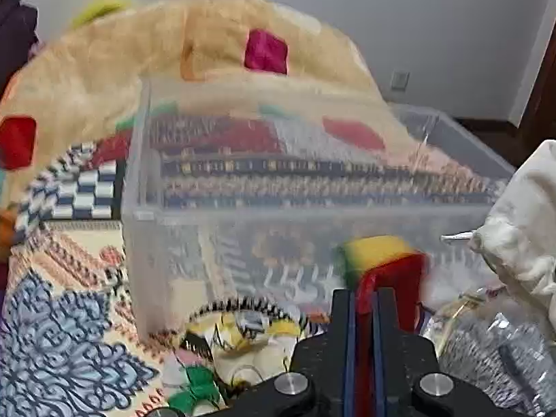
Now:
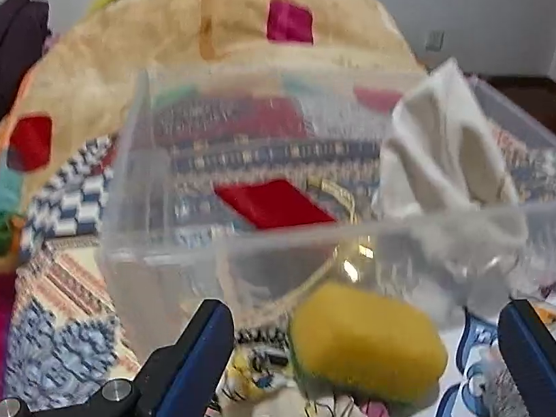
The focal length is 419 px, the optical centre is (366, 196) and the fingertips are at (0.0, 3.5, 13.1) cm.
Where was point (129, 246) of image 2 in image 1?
[151, 208]
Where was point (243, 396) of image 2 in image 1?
[232, 346]
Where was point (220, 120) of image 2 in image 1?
[203, 134]
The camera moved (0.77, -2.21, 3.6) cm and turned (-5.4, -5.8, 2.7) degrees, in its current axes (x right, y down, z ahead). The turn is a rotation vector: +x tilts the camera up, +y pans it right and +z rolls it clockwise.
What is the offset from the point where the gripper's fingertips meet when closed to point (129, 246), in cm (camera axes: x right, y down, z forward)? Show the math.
Match in image 1: (151, 208)
Lens distortion: significant, but it mostly cancels in the depth
With the camera's turn undone = (151, 208) rotated by (5.4, 5.8, -2.7) degrees = (202, 178)
Parallax in x = 202 - 129 = 73 px
Pixels from centre = 202 - 366 = -164 px
Depth = (focal length × move right - pixels from centre × move ahead) / parallax = (419 × 0.77 - (-164) × 3.6) / 73 = (322.63 - (-590.4)) / 73 = 913.03 / 73 = 12.5 cm
Right of the camera ≈ -8.0 cm
Down from the camera ≈ 1.7 cm
Offset = (right, down, depth) - fingertips = (-8.0, 1.7, 12.5) - (0.0, 3.5, 13.1) = (-8.0, -1.8, -0.6) cm
Between the fingers? no
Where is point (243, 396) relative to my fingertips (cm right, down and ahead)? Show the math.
Match in image 1: (232, 346)
Lens distortion: too large to triangulate
Estimated depth ≈ 13.3 cm
Right of the camera ≈ -4.4 cm
Down from the camera ≈ 7.1 cm
Offset = (right, down, depth) - fingertips = (-4.4, 7.1, 13.3) - (0.0, 3.5, 13.1) = (-4.4, 3.6, 0.2) cm
Between the fingers? no
